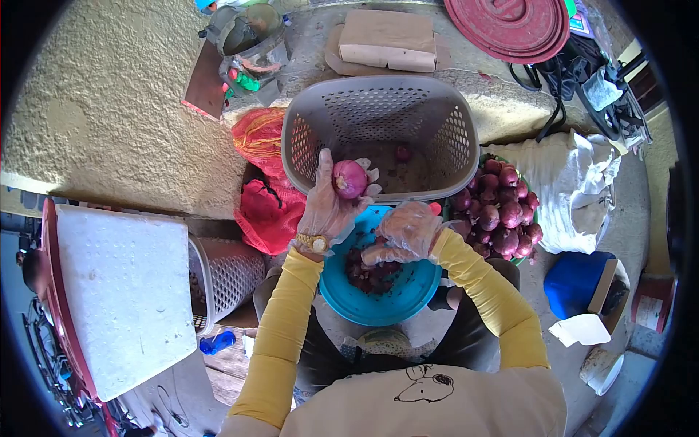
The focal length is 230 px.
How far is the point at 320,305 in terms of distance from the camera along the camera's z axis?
2.767 feet

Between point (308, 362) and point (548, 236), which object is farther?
point (548, 236)

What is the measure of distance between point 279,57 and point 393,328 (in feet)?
3.371

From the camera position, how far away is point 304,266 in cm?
32.1

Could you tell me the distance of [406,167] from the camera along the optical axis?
822mm

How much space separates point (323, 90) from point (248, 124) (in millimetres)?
232

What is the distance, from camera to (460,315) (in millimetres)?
393

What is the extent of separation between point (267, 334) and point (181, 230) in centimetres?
37.4

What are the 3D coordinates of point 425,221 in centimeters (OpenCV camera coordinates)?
(13.3, 0.3, 34.2)

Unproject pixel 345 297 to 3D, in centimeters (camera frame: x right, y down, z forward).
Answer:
(1.3, 26.1, 72.4)

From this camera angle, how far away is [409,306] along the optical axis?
66.3 cm

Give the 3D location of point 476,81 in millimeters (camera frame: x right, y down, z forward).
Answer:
(401, -408, 487)

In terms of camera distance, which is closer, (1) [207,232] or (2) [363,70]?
(2) [363,70]

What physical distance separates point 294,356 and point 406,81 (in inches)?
25.28

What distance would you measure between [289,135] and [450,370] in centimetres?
57.2

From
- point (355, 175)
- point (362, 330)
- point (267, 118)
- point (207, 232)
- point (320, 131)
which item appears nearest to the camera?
point (355, 175)

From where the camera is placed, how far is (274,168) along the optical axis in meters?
0.627

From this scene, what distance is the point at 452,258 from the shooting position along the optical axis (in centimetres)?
31.5

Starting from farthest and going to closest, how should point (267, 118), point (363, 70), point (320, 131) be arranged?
point (320, 131) > point (267, 118) > point (363, 70)

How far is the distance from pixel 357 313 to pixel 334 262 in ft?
0.630

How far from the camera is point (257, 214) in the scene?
2.577 ft

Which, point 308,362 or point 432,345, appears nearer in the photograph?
point 308,362

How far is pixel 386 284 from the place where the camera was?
2.649 ft
